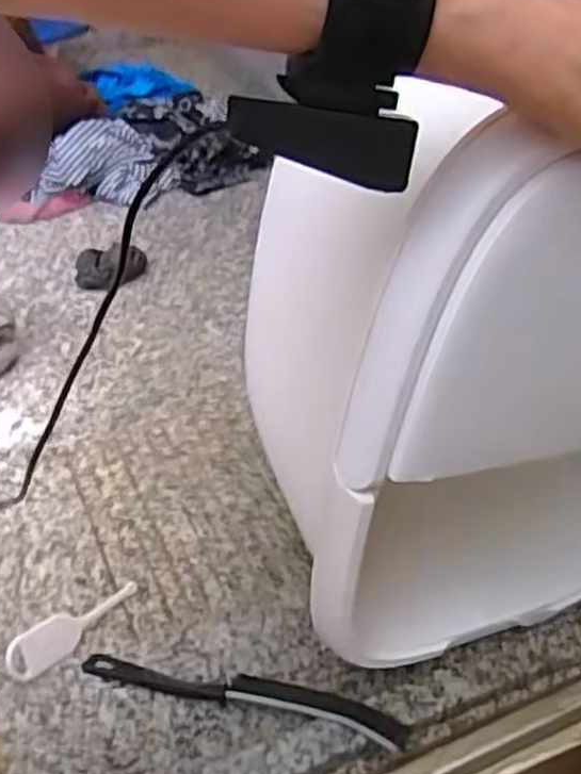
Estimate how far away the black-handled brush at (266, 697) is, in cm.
55.2
